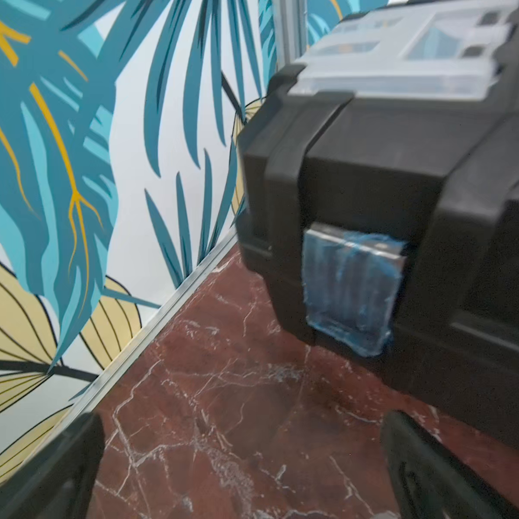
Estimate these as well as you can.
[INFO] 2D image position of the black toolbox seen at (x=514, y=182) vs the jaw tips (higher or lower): higher
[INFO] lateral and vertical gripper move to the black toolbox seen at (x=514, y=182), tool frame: 0.08 m to the right, 0.07 m up
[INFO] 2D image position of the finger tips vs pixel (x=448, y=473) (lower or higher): higher
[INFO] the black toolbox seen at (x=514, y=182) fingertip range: 0.11 m
